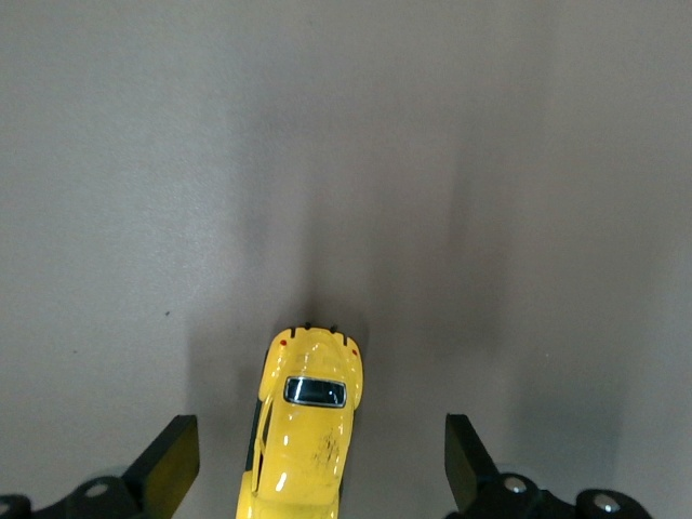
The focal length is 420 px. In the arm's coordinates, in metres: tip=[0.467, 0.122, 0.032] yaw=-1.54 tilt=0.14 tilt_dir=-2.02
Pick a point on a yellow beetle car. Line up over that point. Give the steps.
Yellow beetle car: at (310, 386)
Going straight down, the gripper lands at: (322, 416)
Error right in the image ≈ -0.004 m
Error up in the image ≈ 0.011 m
Image right, in the arm's axes = (cos(yaw), sin(yaw)) = (cos(-1.54), sin(-1.54)) = (0.031, -1.000)
Image up, in the arm's axes = (-sin(yaw), cos(yaw)) = (1.000, 0.031)
Move = error right × image right + error up × image up = -0.004 × (0.031, -1.000) + 0.011 × (1.000, 0.031) = (0.011, 0.004) m
Target = tip + move = (0.467, 0.122) + (0.011, 0.004) = (0.478, 0.126) m
Distance to move = √(0.011² + 0.004²) = 0.012 m
Lined up before moving (within 0.02 m)? 0.012 < 0.02, so yes
